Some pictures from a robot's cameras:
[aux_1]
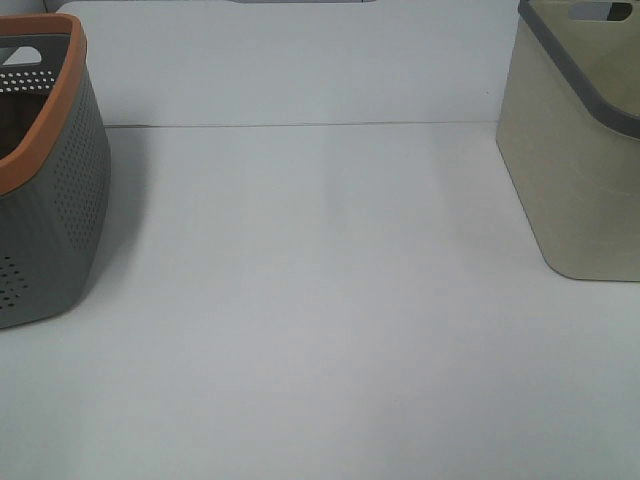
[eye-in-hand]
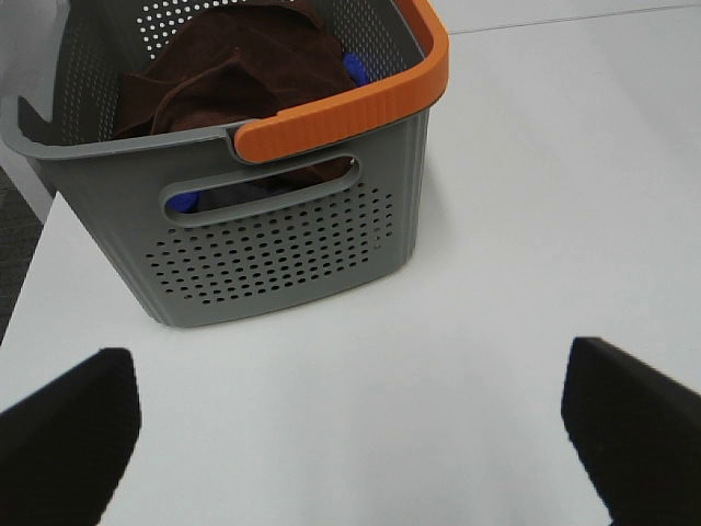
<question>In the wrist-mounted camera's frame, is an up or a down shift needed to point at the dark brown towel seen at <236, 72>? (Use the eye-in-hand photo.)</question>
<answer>up</answer>
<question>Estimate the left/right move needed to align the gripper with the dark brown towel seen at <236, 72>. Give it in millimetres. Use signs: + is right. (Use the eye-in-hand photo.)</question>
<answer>-89</answer>
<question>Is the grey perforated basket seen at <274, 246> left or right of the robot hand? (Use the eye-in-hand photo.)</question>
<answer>left</answer>
